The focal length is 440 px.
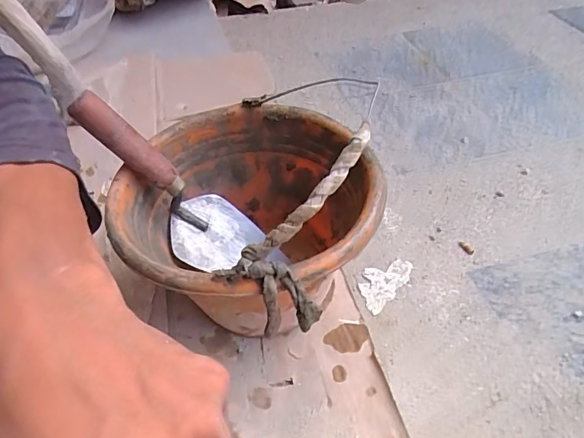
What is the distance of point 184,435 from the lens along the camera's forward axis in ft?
0.504

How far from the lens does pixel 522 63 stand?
49.94 inches

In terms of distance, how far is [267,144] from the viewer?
505 mm

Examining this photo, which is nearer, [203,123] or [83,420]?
[83,420]

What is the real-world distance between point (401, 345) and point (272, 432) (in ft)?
0.951

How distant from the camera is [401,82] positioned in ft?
3.946

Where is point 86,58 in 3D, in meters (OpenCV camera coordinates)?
(-0.429, -0.334, 0.906)

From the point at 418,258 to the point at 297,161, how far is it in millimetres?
356

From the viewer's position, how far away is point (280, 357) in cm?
47.1

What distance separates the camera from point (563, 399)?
0.588 meters

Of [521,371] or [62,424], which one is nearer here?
[62,424]

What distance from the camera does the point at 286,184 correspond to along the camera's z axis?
52.7cm

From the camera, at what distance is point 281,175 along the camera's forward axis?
1.719 ft

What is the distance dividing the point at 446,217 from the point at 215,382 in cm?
73.5

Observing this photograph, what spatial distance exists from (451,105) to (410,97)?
0.109 meters

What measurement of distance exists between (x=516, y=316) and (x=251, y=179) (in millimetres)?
470

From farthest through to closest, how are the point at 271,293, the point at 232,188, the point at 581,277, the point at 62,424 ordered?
1. the point at 581,277
2. the point at 232,188
3. the point at 271,293
4. the point at 62,424

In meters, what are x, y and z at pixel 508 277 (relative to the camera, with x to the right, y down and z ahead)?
(0.363, 0.098, 0.731)

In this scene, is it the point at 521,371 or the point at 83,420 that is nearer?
the point at 83,420

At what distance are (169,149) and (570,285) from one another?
0.668m

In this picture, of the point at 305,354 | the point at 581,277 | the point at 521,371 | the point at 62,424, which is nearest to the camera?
the point at 62,424

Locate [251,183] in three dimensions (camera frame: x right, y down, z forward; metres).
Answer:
(-0.050, -0.044, 0.535)

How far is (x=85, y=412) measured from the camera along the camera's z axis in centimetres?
14.5
